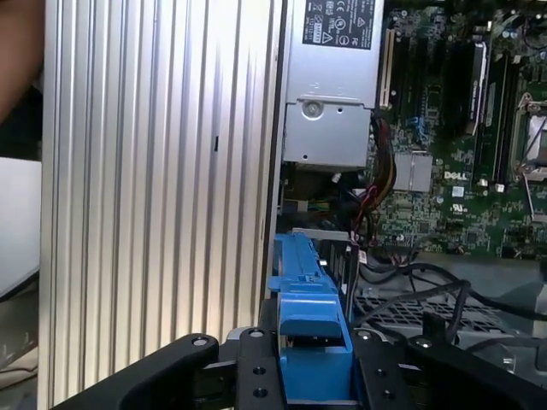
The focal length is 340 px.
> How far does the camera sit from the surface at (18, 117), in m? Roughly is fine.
From the lens, the surface at (18, 117) is about 0.61 m away.
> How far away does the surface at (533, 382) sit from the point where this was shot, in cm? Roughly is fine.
The camera sees the surface at (533, 382) at a depth of 33 cm.
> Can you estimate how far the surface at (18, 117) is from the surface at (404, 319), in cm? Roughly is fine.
A straight line from the surface at (404, 319) to the surface at (18, 117) would be 71 cm long.
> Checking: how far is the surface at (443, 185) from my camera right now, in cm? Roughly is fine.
Along the camera's viewing axis, the surface at (443, 185) is 40 cm out.
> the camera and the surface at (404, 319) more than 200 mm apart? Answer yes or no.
Yes
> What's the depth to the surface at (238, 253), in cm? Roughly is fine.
Measured from the camera, the surface at (238, 253) is 45 cm away.
